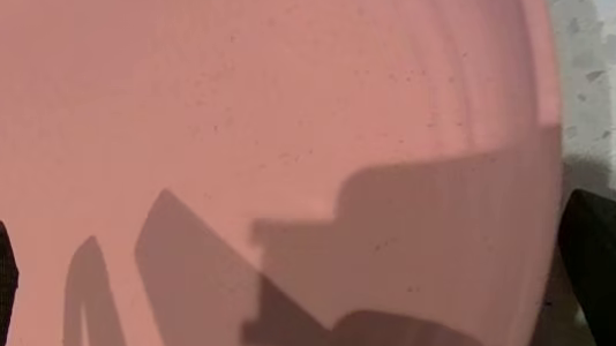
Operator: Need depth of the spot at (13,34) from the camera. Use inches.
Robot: 6.9
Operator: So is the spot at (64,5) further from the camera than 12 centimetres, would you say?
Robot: Yes
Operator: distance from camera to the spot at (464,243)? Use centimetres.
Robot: 12.4
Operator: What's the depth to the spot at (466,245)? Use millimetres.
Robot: 123
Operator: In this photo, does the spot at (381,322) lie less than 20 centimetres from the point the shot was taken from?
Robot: Yes
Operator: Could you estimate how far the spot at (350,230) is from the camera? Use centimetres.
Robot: 13.3
